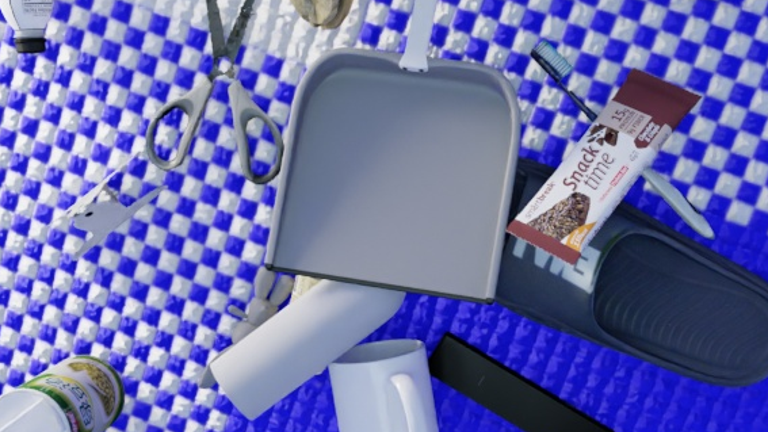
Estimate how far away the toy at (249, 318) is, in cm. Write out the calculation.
Edges: (280, 274), (206, 388)
True size ≈ 10.6 cm
Apparent size = √((280 − 206)² + (388 − 274)²) = 136 px
Focal length ≈ 1240 px
Distance = focal length × true size / apparent size = 1240 × 10.6 / 136 = 96.6 cm
